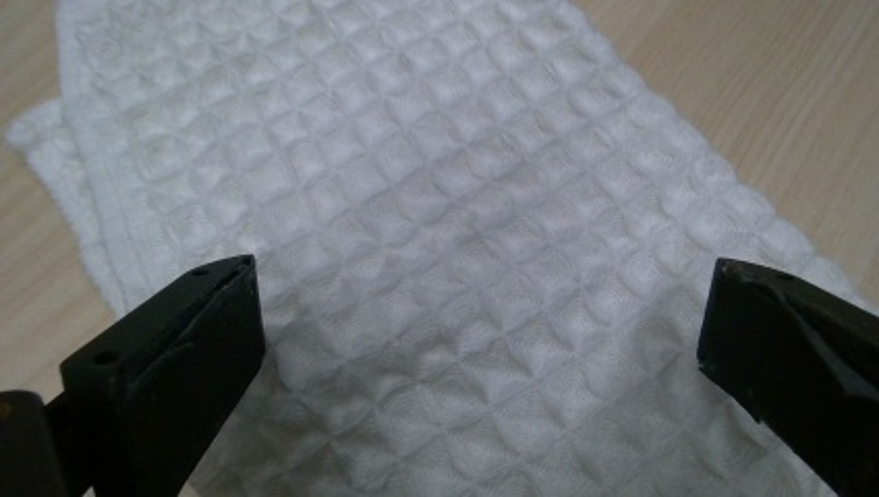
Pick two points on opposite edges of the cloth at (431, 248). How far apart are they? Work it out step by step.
Physical size ≈ 19.3 cm
Opposite edges: (81, 248), (813, 248)
Apparent size = 813 − 81 = 732 px
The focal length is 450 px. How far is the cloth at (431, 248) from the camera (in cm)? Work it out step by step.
Distance = focal length × physical size / apparent size = 450 × 19.3 / 732 = 11.9 cm
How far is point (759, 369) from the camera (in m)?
0.07
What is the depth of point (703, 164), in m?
0.13
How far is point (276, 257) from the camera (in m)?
0.12
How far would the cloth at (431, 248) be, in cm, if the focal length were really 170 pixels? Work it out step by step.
Distance = focal length × physical size / apparent size = 170 × 19.3 / 732 = 4.5 cm
